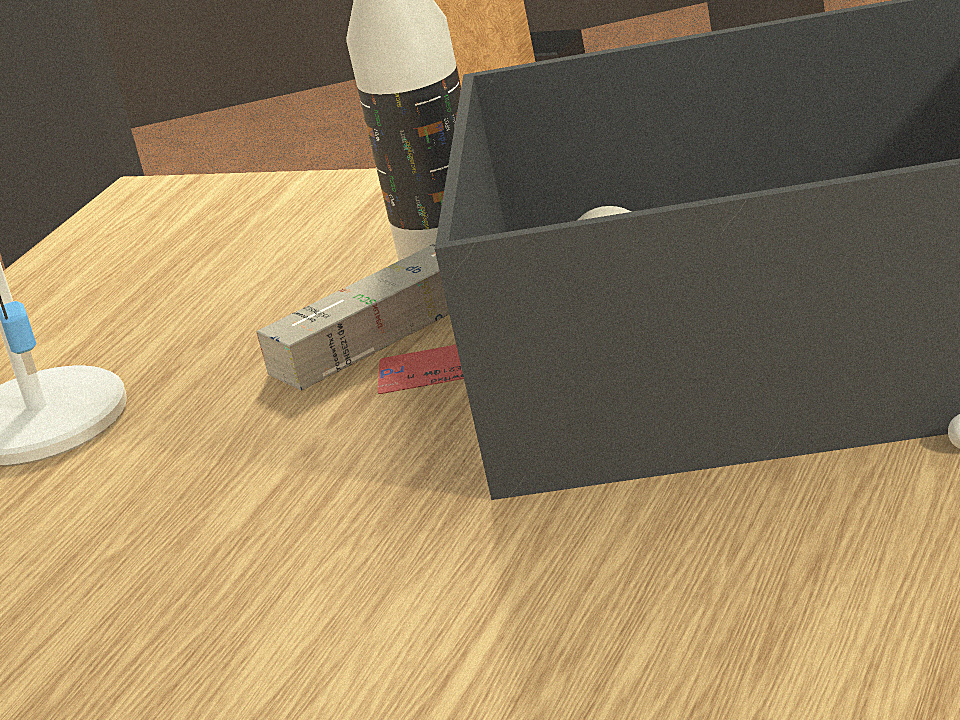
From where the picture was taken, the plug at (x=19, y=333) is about 1.25 m away.
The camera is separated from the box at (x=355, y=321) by 1.43 m.
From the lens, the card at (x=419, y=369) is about 1.41 m away.
